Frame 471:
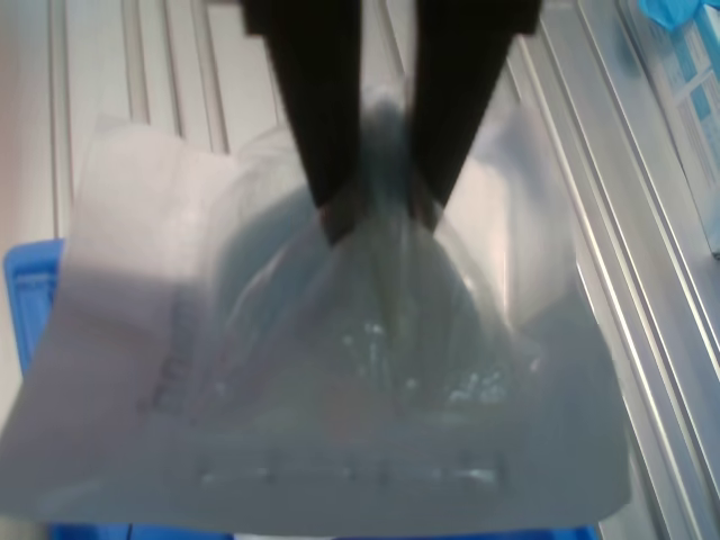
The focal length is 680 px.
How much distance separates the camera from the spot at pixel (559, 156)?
45 centimeters
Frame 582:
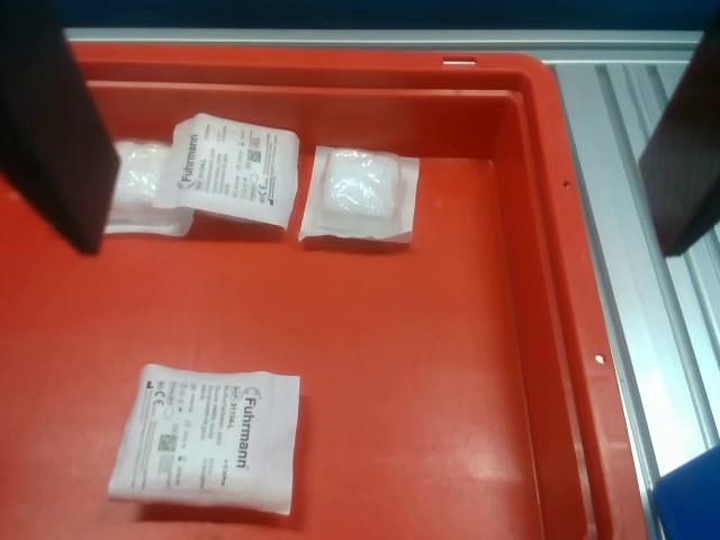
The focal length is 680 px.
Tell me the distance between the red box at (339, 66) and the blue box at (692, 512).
31 centimeters
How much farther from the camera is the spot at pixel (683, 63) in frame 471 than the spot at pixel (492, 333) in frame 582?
10 centimeters
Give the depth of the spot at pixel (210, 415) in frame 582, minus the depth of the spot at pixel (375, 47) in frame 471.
-10 centimeters
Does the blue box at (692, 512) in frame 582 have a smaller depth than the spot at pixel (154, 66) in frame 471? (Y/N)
Y
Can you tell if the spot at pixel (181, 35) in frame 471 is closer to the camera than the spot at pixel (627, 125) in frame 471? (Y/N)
Y
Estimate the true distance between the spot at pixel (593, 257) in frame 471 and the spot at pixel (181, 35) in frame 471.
28 centimeters
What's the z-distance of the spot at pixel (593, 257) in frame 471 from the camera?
43 centimeters
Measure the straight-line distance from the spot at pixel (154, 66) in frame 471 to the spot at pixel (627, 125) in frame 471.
32 centimeters
